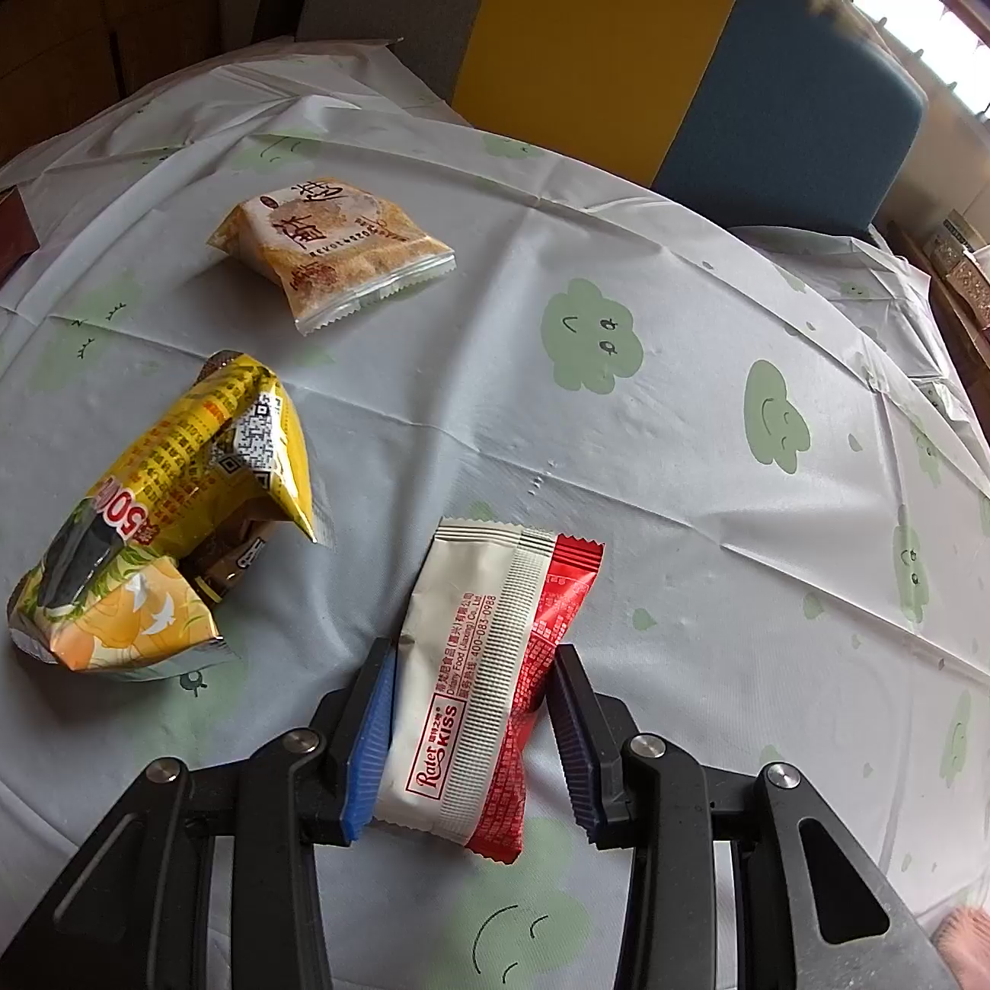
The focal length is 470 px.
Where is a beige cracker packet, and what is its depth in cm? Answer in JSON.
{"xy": [331, 248], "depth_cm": 14.3}
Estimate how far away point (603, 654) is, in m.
0.130
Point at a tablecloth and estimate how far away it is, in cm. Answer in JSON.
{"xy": [666, 488], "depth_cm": 15.5}
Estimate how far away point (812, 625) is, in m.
0.147
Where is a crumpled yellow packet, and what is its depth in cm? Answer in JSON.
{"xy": [171, 503], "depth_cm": 9.4}
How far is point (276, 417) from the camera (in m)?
0.102
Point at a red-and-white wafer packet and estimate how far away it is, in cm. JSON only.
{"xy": [487, 686], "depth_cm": 10.5}
